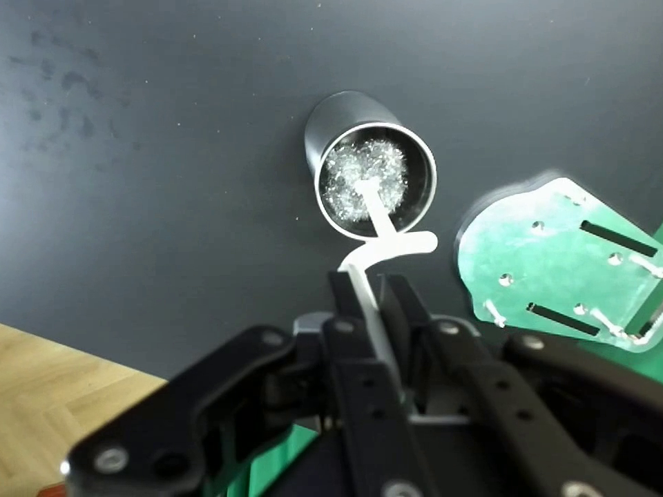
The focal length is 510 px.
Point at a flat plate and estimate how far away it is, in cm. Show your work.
Pixel: (561, 276)
Edge pixels: (469, 213), (661, 339)
Size in the image = √((661 − 469)² + (339 − 213)²) = 230 px
Real size ≈ 29.1 cm
Depth = focal length × real size / size in the image = 510 × 29.1 / 230 = 64.5 cm
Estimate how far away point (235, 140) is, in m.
0.579
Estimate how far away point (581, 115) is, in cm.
55.0
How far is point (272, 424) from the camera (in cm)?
12.2
